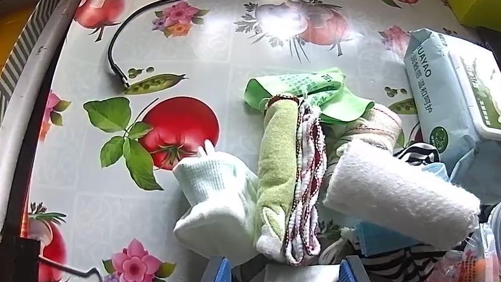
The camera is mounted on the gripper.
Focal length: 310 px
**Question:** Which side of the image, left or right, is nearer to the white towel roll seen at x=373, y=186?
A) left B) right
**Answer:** B

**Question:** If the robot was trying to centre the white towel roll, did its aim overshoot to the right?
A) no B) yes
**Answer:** A

